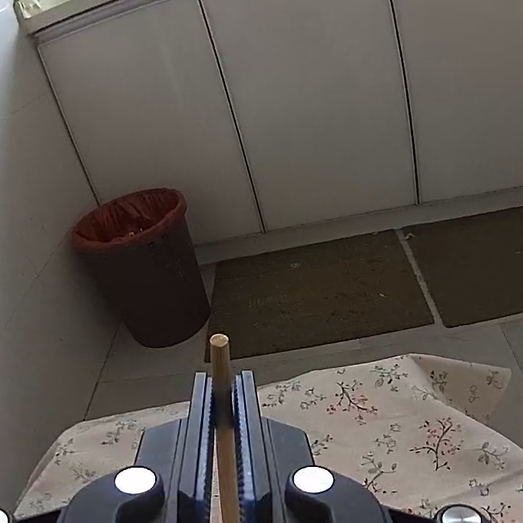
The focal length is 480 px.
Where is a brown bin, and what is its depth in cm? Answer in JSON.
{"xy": [137, 245], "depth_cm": 92.0}
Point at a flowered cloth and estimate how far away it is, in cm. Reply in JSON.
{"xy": [401, 425], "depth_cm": 45.0}
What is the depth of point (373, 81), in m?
0.96
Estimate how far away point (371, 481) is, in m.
0.41
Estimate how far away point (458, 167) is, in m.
1.06
